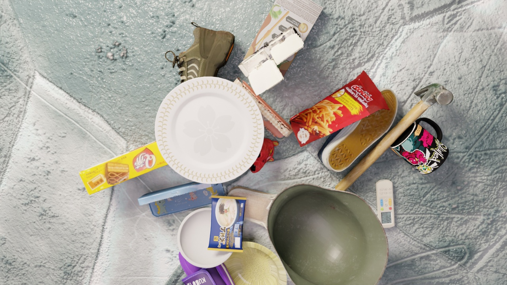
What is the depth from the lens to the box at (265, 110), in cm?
86.7
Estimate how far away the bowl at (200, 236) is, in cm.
93.1
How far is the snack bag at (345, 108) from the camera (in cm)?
82.4
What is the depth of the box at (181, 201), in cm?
92.2
